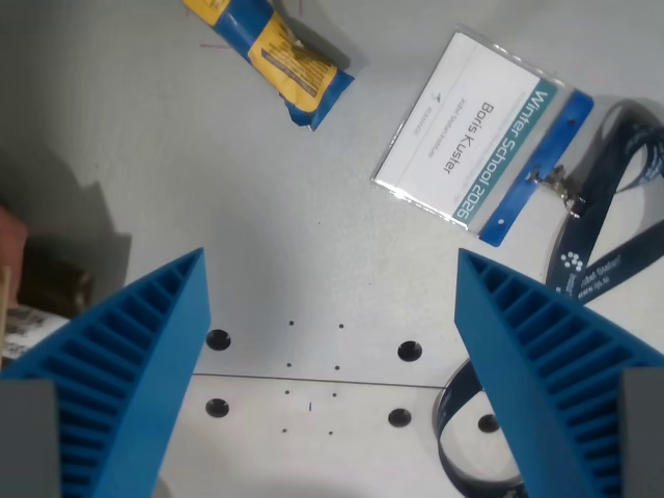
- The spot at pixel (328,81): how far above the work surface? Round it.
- Roughly 2 centimetres
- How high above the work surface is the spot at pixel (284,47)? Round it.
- Roughly 3 centimetres
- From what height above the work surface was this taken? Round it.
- Roughly 39 centimetres
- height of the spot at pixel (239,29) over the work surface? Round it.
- Roughly 3 centimetres
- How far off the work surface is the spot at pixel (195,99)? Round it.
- Roughly 0 centimetres
